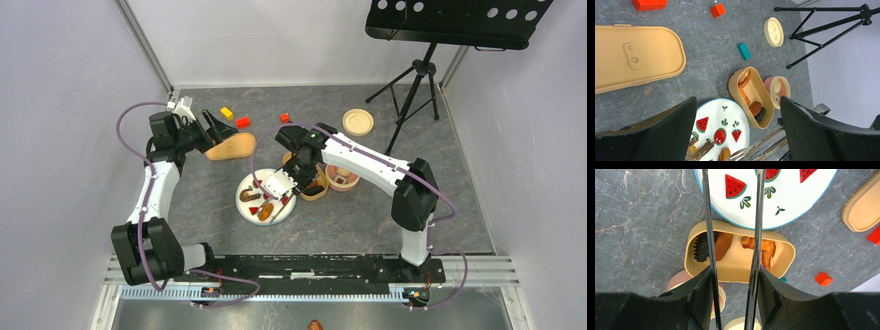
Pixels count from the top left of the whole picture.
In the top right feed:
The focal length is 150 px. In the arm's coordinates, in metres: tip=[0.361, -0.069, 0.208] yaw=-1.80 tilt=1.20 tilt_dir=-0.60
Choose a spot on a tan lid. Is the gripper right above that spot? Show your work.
Tan lid: pixel (635, 57)
Going straight down, the gripper lands at: (672, 102)
Error right in the image ≈ -0.070 m
Error up in the image ≈ 0.078 m
Image right, in the arm's axes = (cos(yaw), sin(yaw)) = (cos(-1.80), sin(-1.80)) = (-0.227, -0.974)
Image up, in the arm's axes = (-sin(yaw), cos(yaw)) = (0.974, -0.227)
Move = error right × image right + error up × image up = -0.070 × (-0.227, -0.974) + 0.078 × (0.974, -0.227) = (0.092, 0.050) m
New position = tip + move = (0.361, -0.069) + (0.092, 0.050) = (0.453, -0.019) m
Distance to move = √(0.092² + 0.050²) = 0.105 m
Lined up (within 0.02 m)? 0.105 ≥ 0.02, so no
